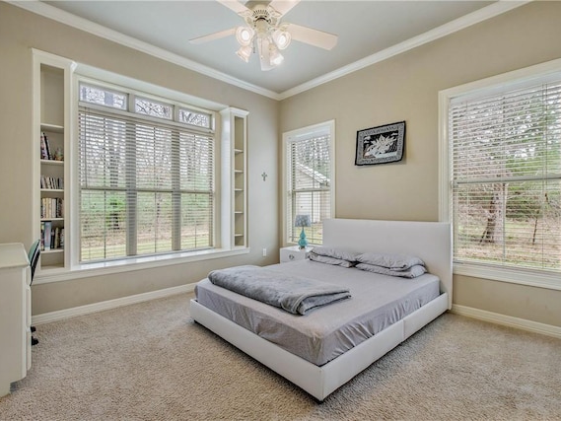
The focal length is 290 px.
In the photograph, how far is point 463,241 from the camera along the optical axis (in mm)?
3113

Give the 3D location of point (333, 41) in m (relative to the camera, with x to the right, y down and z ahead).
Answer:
(0.44, -1.39, 2.39)

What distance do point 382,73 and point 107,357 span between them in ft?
13.6

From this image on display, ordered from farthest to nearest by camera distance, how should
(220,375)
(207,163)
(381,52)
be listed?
1. (207,163)
2. (381,52)
3. (220,375)

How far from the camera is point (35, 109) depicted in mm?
2734

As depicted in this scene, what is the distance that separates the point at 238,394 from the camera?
1770 mm

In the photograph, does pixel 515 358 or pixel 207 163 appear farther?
pixel 207 163

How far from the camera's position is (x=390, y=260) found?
9.85 feet

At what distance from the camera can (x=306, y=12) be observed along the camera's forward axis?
287 cm

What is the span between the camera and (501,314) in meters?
2.84

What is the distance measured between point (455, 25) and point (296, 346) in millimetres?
3493

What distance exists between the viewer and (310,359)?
66.0 inches

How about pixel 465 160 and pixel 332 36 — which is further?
pixel 465 160

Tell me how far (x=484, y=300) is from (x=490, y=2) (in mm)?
2869

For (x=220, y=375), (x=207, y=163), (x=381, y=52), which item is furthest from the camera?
(x=207, y=163)

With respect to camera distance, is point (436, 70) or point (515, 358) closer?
point (515, 358)

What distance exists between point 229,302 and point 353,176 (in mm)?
2515

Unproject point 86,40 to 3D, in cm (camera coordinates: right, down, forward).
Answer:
(-208, -181, 305)

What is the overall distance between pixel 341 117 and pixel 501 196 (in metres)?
2.17

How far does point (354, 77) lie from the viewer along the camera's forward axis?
397 centimetres

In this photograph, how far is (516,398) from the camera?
1.75 m

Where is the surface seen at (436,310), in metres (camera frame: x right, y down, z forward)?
(1.50, 0.96, 2.80)

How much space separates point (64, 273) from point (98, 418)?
1.89 m
